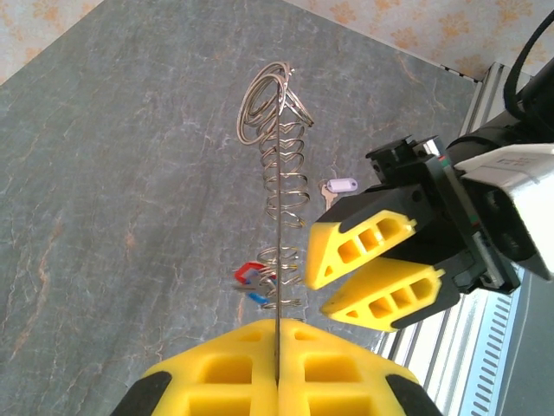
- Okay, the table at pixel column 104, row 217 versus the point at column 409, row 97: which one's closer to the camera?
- the table at pixel column 104, row 217
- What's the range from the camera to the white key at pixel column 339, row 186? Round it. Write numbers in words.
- fifty-two centimetres
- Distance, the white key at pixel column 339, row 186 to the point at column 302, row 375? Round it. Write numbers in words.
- forty-seven centimetres
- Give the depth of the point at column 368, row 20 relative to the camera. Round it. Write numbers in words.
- seventy-one centimetres
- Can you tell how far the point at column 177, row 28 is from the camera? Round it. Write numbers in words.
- sixty-four centimetres
